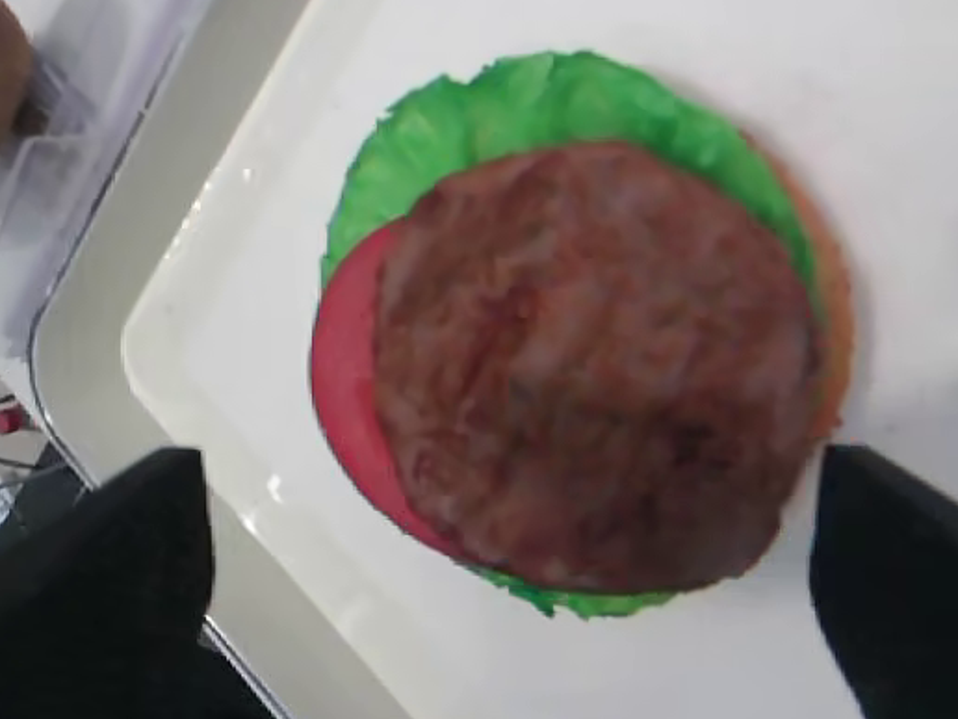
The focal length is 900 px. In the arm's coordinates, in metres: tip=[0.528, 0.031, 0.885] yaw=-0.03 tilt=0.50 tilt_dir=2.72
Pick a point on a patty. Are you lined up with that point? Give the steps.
Patty: pixel (604, 359)
Where the gripper would land: (697, 359)
Offset right in the picture: about 0.002 m
Offset up in the picture: about 0.014 m
Picture right, in the arm's axes = (cos(yaw), sin(yaw)) = (cos(-0.03), sin(-0.03)) = (1.000, -0.030)
Picture up, in the arm's axes = (-sin(yaw), cos(yaw)) = (0.030, 1.000)
Move = offset right * picture right + offset up * picture up = 0.002 * (1.000, -0.030) + 0.014 * (0.030, 1.000) = (0.002, 0.014) m
Goal = tip + move = (0.528, 0.031) + (0.002, 0.014) = (0.530, 0.045) m
Distance to move = sqrt(0.002^2 + 0.014^2) = 0.014 m
Lined up (within 0.02 m)? 0.014 < 0.02, so yes
